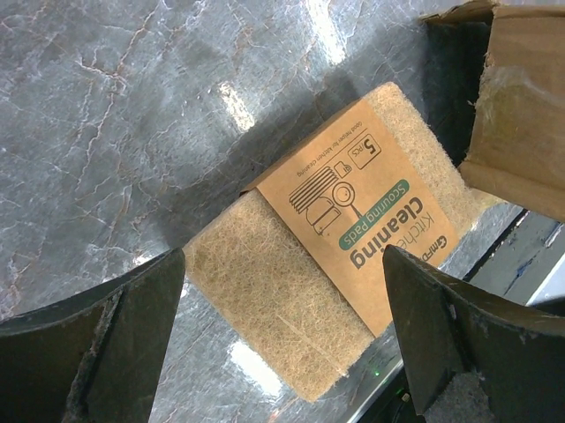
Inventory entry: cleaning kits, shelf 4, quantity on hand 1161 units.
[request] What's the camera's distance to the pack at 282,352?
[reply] 6.4 inches
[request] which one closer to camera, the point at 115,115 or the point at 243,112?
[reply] the point at 115,115
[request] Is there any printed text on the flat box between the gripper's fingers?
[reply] Yes, the flat box has printed text on it.
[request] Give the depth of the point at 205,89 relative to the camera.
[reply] 7.3 inches
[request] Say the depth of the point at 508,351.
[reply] 2.6 inches
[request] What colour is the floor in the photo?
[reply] The floor is grey.
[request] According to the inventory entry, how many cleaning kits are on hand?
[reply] There are 1161 units of cleaning kits on hand.
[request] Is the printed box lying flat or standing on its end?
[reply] The printed box is lying flat.
